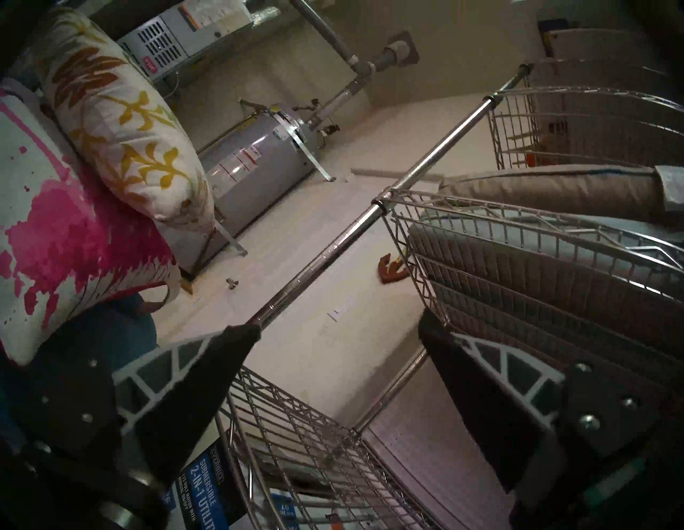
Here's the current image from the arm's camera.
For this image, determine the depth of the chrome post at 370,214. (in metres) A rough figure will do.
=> 0.41 metres
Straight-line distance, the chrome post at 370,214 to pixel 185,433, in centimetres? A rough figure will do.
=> 38 centimetres
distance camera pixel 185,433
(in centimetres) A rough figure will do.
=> 6 centimetres
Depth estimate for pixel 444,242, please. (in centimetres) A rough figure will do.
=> 41 centimetres
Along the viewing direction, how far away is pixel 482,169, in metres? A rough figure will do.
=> 1.20 metres
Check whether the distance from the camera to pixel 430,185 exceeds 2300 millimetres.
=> no
